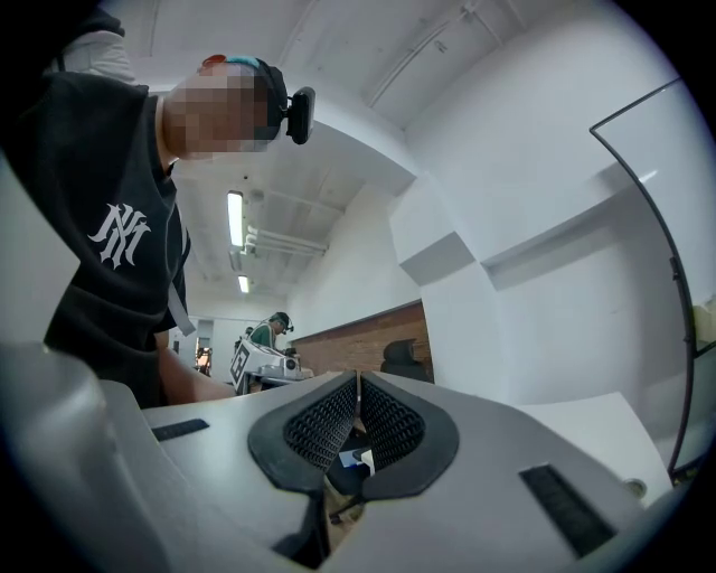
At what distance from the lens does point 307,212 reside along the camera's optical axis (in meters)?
2.422

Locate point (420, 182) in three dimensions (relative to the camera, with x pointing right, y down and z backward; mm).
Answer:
(384, -678, -955)

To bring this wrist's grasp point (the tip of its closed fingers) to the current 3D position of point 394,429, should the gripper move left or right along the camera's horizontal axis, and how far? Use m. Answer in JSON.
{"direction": "right", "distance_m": 0.025}

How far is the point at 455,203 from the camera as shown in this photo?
2.930 feet

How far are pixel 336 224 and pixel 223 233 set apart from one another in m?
2.110

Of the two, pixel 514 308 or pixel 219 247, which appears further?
pixel 219 247

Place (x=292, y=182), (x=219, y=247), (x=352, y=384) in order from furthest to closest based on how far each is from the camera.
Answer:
1. (x=219, y=247)
2. (x=292, y=182)
3. (x=352, y=384)

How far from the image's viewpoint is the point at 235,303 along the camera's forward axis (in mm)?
4369

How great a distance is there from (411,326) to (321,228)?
2.226m

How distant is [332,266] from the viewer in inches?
98.02

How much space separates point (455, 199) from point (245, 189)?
2478 mm

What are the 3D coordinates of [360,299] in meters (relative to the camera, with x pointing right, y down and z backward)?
(0.005, 0.118, -1.773)

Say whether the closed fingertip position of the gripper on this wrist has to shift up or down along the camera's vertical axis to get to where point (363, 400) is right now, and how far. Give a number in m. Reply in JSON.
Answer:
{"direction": "down", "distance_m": 0.021}

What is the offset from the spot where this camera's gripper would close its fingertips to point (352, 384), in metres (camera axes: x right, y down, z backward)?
(0.002, 0.010, 0.004)

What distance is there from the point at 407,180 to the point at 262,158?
1.735m

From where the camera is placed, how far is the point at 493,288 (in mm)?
788

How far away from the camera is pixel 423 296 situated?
3.428 ft

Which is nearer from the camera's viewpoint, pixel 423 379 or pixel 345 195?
pixel 423 379

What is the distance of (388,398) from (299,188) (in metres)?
2.499

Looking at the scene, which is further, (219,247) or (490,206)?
(219,247)

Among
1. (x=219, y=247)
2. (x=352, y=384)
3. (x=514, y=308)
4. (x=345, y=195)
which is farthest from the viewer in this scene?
(x=219, y=247)

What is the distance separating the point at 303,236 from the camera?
2.903 meters

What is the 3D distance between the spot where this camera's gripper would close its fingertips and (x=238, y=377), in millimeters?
202

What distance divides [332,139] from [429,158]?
78.8cm

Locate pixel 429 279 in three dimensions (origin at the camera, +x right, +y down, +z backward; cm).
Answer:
(42.4, -5.5, -100.0)

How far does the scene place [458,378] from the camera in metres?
0.768

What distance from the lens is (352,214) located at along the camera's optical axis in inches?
84.86
